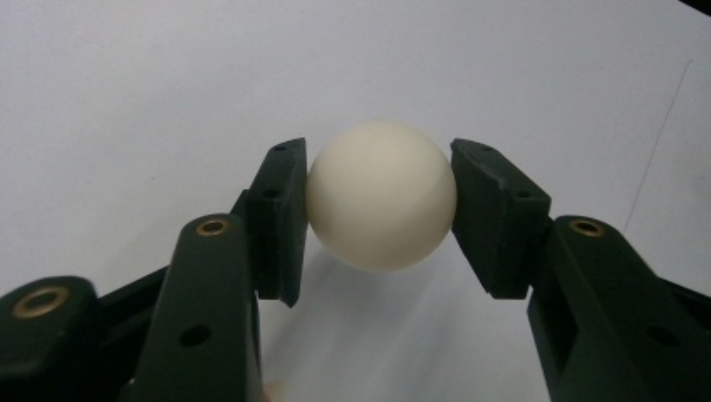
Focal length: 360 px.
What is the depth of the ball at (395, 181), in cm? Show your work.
Real span ≈ 3.9 cm
Opposite edges: (328, 249), (434, 144)
Span in the image = sqrt((434 - 328)^2 + (249 - 144)^2) = 149 px
Distance = focal length * real span / span in the image = 360 * 3.9 / 149 = 9.4 cm
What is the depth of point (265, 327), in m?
0.122
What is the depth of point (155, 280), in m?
0.075
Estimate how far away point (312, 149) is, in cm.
15.6
